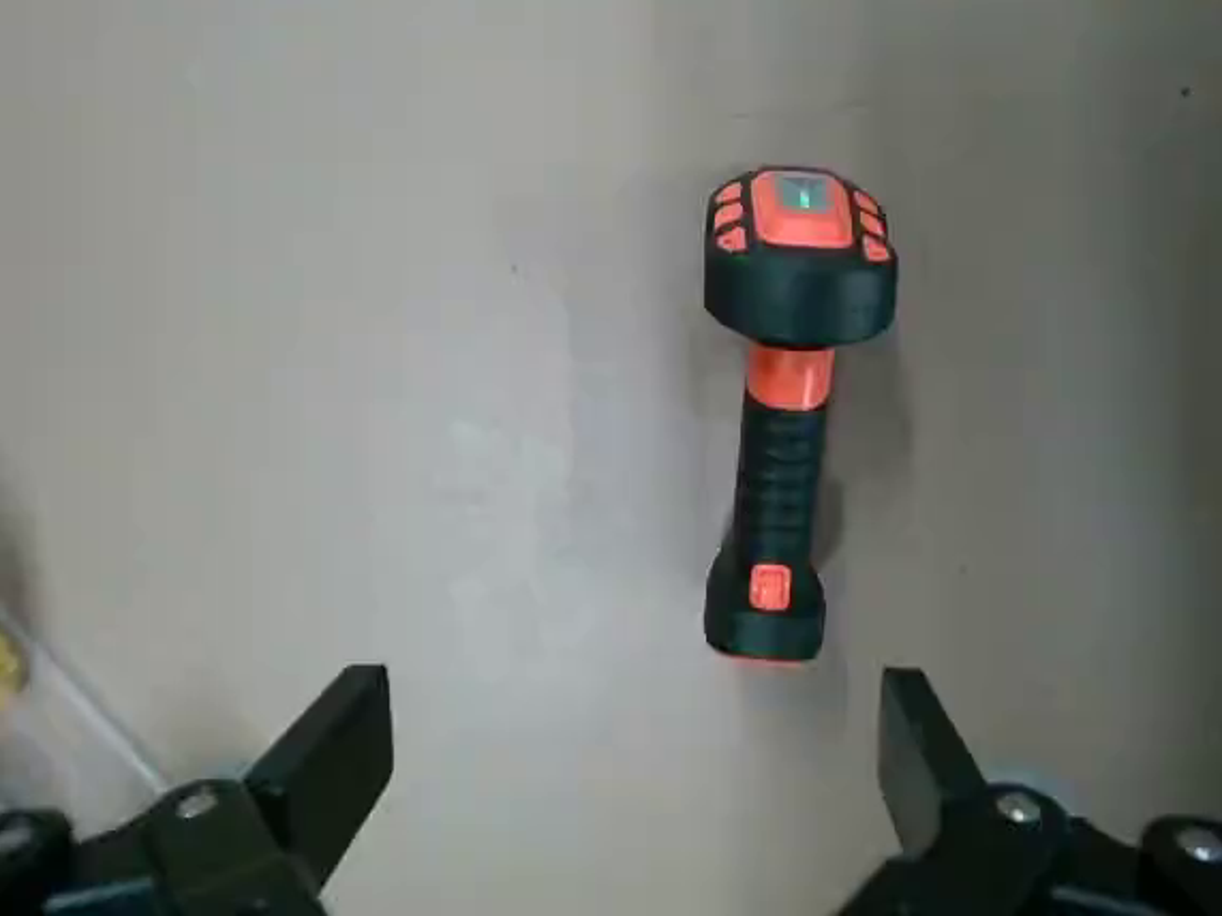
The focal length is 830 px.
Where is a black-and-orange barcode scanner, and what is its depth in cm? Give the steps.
Position in the image: (788, 405)
Edge pixels: (800, 170), (800, 660)
Size in pixels = 660 - 170 = 490 px
True size ~ 19.8 cm
Depth = focal length * true size / size in pixels = 830 * 19.8 / 490 = 33.5 cm
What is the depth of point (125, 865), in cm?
9.0
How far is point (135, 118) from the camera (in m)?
0.373
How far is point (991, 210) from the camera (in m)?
0.369
